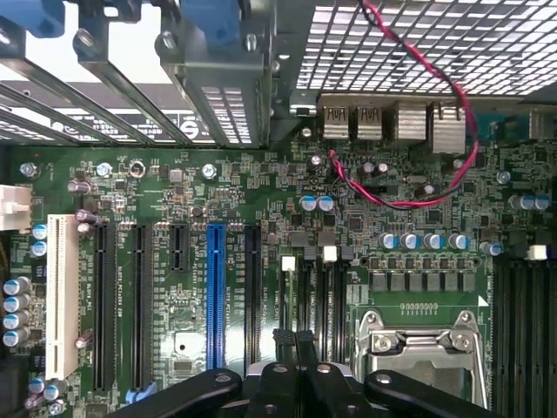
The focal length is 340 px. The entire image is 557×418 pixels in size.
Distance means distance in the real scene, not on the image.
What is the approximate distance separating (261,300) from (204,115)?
0.362 ft

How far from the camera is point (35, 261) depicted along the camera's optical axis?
0.188 m

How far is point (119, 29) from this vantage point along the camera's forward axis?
86 millimetres

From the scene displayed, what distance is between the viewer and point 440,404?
81 mm

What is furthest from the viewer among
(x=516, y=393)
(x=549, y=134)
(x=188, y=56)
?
(x=516, y=393)

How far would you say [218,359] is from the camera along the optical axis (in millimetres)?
189

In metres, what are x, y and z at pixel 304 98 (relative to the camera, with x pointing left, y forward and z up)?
(-0.013, 0.167, 0.056)

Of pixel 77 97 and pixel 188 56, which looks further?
pixel 77 97

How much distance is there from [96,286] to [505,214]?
0.237m

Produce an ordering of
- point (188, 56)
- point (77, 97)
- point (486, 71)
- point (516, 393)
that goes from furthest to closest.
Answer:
point (516, 393) > point (486, 71) > point (77, 97) > point (188, 56)

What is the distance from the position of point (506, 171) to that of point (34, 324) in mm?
284

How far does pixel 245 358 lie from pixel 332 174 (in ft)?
0.379

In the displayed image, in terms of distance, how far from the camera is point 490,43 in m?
0.113

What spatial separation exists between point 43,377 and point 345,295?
172 millimetres

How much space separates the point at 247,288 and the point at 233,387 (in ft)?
0.343

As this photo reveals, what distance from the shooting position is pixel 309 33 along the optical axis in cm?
10.8

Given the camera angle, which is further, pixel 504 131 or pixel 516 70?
pixel 504 131

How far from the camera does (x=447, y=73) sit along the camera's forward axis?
0.455ft

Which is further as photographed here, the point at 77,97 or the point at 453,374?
the point at 453,374

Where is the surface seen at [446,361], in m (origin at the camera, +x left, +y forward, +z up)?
(-0.095, 0.191, -0.084)

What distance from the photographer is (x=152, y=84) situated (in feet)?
0.336

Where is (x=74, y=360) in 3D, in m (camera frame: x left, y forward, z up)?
(0.111, 0.185, -0.080)

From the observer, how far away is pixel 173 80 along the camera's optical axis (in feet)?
0.317
